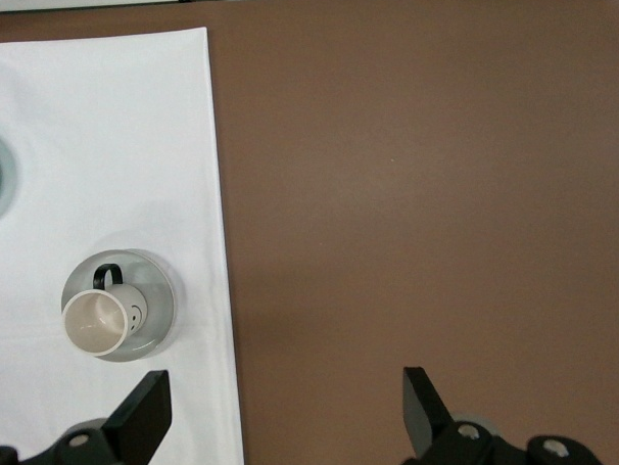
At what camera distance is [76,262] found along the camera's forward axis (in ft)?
2.16

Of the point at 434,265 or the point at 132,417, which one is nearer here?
the point at 132,417

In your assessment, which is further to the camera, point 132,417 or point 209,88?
point 209,88

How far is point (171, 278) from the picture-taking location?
656mm

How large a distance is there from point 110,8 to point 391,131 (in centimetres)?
49.9

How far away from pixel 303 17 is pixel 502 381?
27.01 inches

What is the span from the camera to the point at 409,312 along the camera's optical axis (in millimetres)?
655

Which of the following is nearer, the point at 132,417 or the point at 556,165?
the point at 132,417

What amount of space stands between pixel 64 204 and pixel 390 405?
63.9 cm

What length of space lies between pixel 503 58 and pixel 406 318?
45.4 cm

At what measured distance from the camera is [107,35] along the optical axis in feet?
2.10

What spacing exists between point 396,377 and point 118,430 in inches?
24.06

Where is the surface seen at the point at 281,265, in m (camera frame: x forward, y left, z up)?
(0.654, 0.046, -0.054)

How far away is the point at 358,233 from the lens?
65.1 cm

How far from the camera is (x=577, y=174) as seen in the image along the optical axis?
642mm

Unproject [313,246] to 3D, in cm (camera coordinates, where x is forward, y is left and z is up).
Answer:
(65.2, -0.6, -2.4)

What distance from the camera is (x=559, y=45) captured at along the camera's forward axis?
0.63m

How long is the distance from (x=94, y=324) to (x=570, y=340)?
2.593 ft

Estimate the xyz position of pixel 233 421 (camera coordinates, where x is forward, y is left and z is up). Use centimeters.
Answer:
(66.5, 12.8, -31.9)

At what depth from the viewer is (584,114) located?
63.8 cm

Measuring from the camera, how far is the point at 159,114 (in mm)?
646
